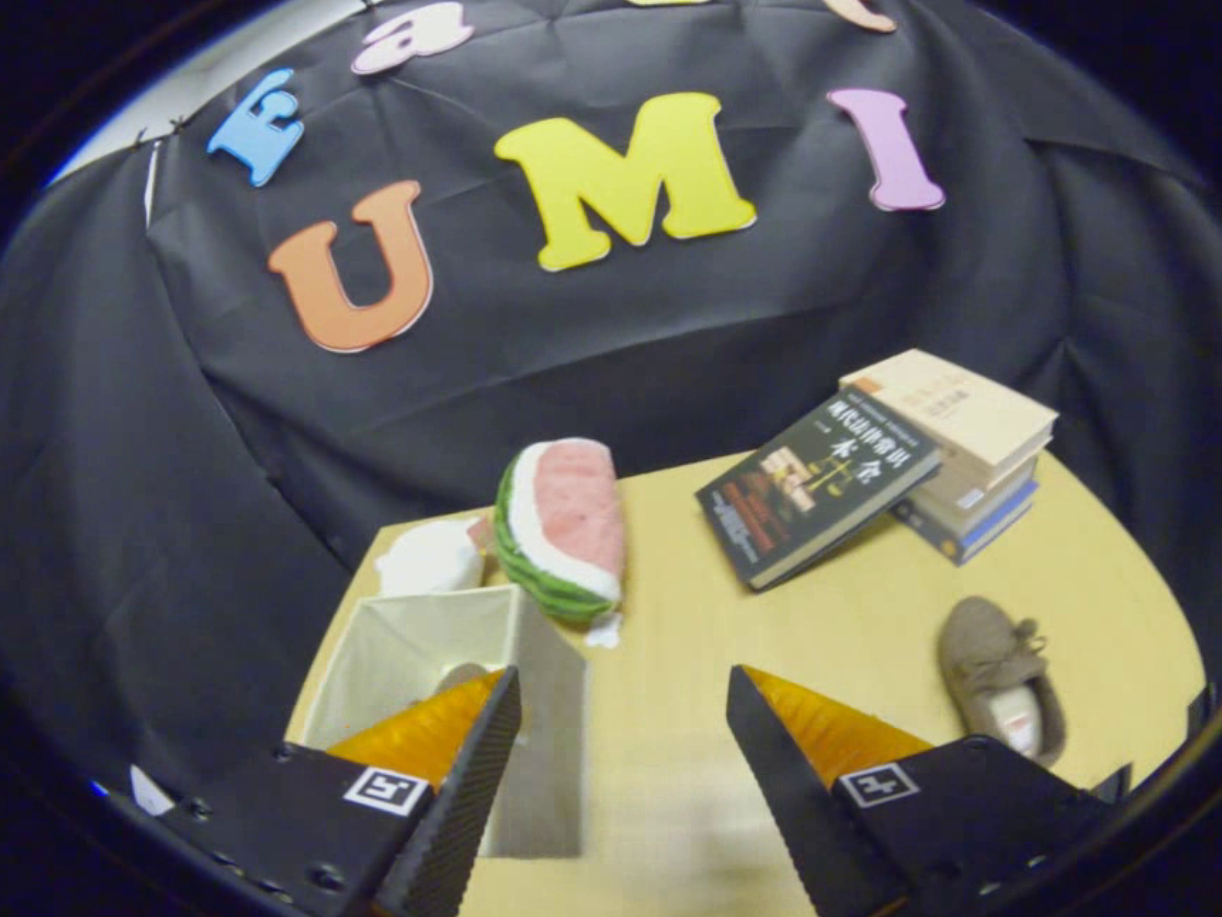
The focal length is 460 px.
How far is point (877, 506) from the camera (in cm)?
43.2
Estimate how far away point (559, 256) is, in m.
0.64
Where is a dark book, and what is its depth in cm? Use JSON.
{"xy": [846, 461], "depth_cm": 47.9}
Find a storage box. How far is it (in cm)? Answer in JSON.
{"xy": [417, 634], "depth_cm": 42.8}
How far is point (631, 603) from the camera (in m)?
0.53
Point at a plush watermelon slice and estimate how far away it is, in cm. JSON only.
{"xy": [556, 499], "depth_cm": 51.0}
